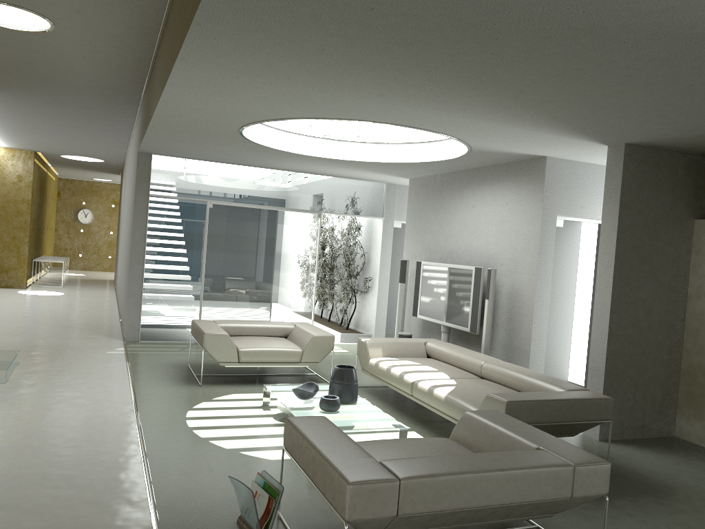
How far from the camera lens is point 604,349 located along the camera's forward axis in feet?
18.2

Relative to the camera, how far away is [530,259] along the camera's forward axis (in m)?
6.58

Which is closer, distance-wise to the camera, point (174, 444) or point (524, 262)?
point (174, 444)

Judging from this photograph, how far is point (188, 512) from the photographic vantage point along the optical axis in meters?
3.48

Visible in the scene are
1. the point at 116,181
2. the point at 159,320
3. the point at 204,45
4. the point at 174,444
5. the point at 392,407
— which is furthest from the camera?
the point at 116,181

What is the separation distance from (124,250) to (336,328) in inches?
163

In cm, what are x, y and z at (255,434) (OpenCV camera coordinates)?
(-79, 138, 498)

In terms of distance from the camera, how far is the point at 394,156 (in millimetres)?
7692

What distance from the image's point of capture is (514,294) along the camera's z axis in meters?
6.80

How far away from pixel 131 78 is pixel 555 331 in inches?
220

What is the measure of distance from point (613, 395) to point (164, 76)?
187 inches

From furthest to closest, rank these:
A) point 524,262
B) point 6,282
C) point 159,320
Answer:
1. point 6,282
2. point 159,320
3. point 524,262

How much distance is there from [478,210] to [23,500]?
18.7ft

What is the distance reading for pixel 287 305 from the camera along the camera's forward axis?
9.56m

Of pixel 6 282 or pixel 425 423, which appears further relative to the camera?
pixel 6 282

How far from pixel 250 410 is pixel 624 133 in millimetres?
4079

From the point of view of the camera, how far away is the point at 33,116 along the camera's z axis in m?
9.84

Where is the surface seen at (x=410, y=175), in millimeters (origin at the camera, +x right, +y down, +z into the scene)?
(849, -1301, 8913)

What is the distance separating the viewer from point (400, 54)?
3.50 meters

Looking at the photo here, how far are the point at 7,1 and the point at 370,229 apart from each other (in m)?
6.71

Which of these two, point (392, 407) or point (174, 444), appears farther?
point (392, 407)

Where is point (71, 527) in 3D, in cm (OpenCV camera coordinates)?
(-148, 138, 321)

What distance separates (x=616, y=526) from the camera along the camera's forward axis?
147 inches
